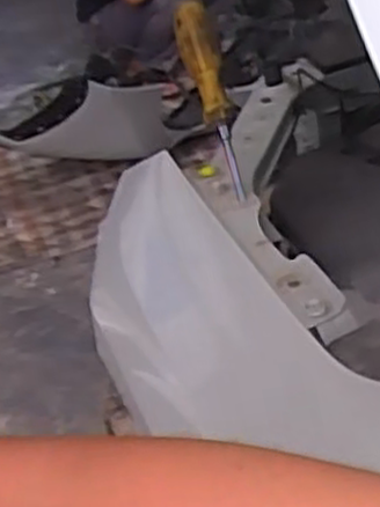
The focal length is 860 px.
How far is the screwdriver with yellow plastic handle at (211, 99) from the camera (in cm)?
73.0
